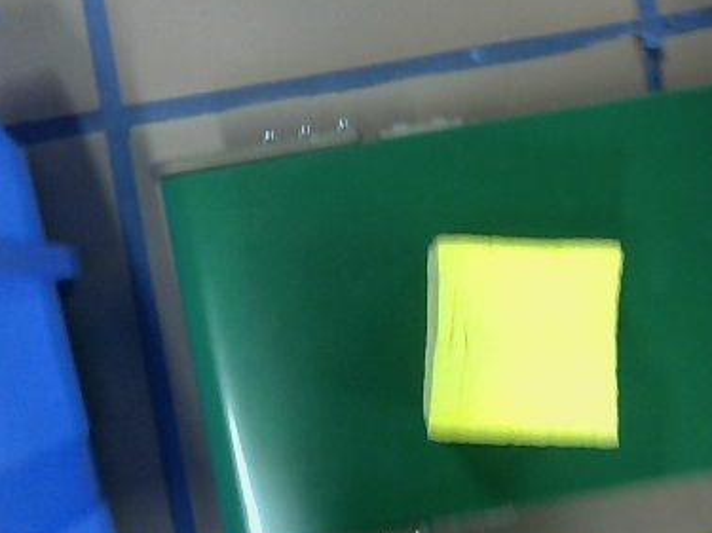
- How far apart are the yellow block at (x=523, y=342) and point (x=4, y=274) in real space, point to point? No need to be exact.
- 19 cm.
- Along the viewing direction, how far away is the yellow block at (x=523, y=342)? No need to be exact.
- 30 cm.
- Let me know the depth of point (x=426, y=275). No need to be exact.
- 32 cm.
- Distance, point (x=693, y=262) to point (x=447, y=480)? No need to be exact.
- 12 cm.
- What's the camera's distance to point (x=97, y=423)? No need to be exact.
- 41 cm.
